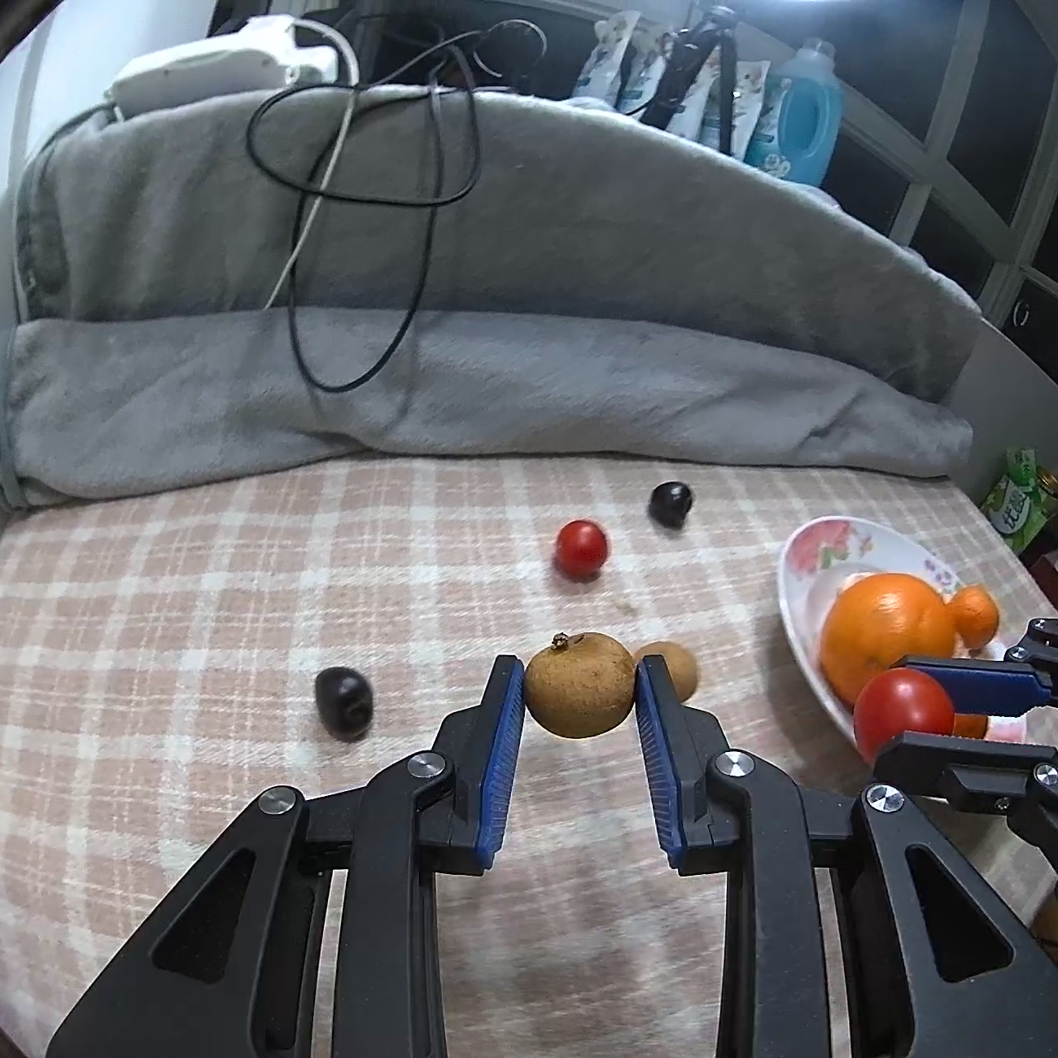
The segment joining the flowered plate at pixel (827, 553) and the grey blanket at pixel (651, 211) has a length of 22.5cm.
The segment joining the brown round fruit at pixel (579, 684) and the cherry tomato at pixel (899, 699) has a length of 8.9cm.
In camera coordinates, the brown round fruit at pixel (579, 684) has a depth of 10.9cm.
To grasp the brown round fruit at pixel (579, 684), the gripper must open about 2.6cm.
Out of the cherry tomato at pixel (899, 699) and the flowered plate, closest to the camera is the cherry tomato.
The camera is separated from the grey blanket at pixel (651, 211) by 25.0cm.
